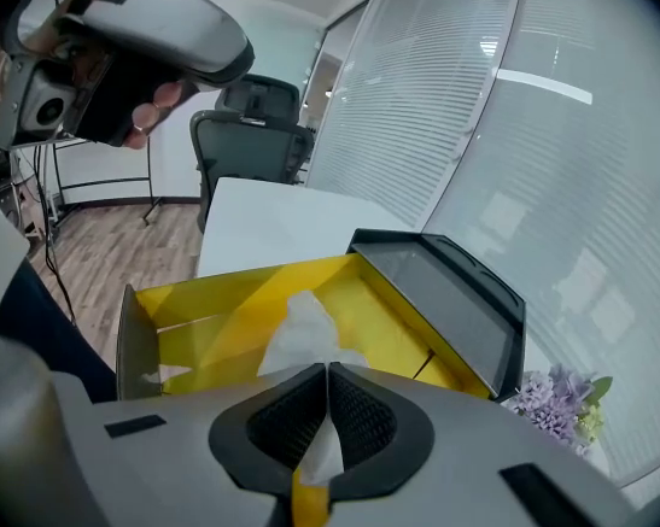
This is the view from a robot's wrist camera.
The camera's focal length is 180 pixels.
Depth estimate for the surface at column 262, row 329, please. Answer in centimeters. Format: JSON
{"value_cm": 14.9}

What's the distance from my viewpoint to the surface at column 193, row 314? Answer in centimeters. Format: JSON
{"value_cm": 12.9}

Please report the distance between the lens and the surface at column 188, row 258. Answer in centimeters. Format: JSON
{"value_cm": 112.9}

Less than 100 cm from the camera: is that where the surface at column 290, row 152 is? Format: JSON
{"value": true}

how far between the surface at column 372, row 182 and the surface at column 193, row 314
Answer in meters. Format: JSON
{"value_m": 0.812}

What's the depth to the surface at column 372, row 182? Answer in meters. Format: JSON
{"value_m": 0.767}

